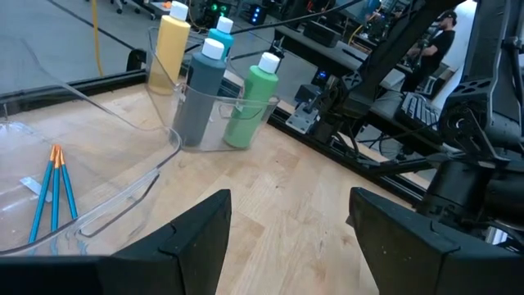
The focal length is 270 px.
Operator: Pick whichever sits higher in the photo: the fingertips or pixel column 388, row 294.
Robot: The fingertips.
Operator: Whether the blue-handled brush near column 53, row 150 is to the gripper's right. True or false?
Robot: False.
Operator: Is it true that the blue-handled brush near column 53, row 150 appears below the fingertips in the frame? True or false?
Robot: False.
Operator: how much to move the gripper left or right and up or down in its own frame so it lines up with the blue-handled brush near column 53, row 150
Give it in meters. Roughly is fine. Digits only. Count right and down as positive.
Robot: [-0.26, 0.05]
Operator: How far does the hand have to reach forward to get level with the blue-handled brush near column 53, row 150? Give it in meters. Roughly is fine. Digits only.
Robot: 0.19
